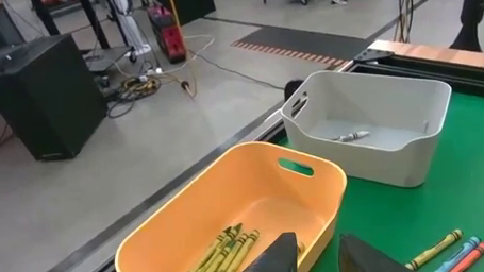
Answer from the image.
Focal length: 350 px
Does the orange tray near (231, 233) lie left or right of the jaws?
left

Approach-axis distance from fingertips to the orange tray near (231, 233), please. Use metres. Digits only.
0.253

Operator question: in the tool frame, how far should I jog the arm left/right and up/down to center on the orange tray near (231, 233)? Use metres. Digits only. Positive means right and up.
[-0.074, -0.126]

